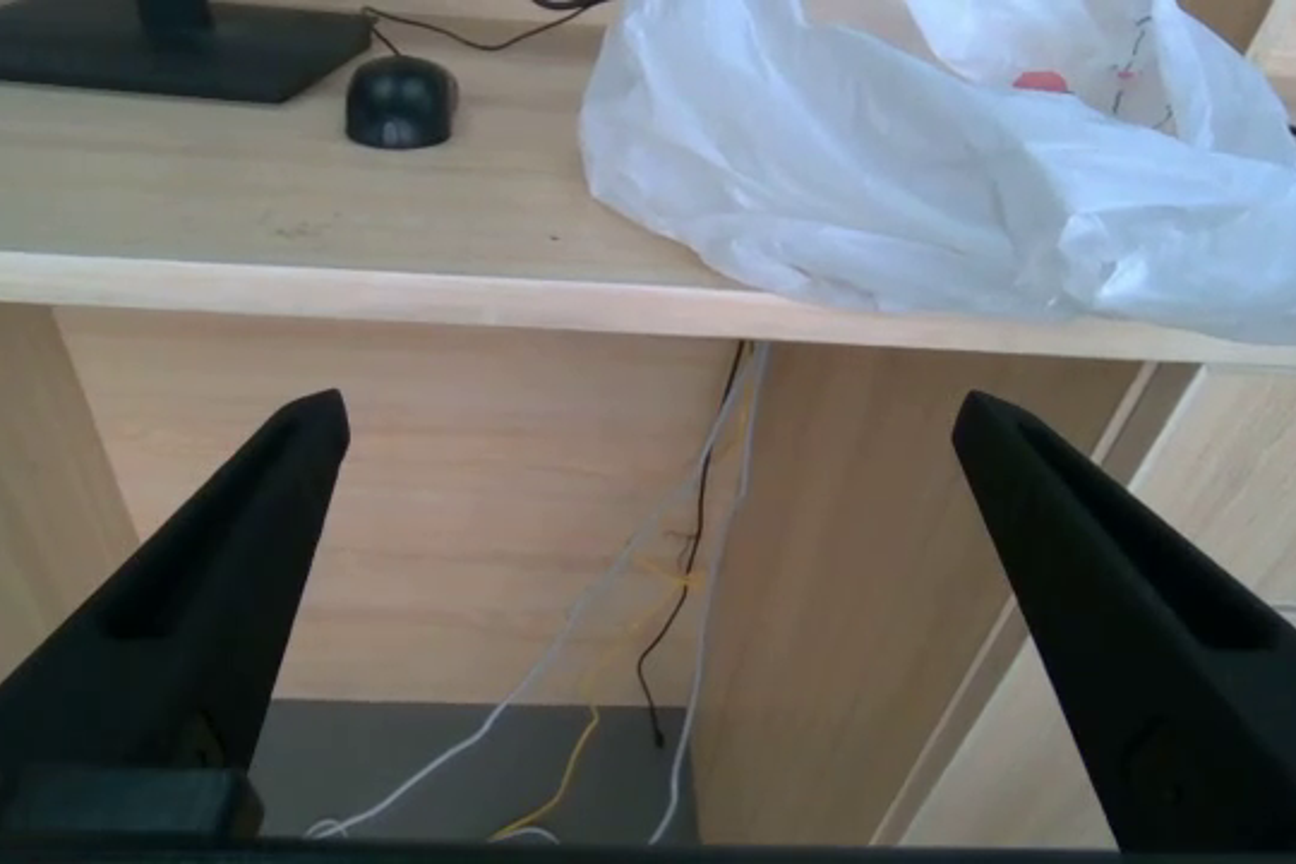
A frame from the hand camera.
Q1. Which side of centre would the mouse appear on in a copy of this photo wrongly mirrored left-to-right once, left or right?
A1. right

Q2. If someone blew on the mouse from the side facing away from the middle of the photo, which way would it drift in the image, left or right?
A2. right

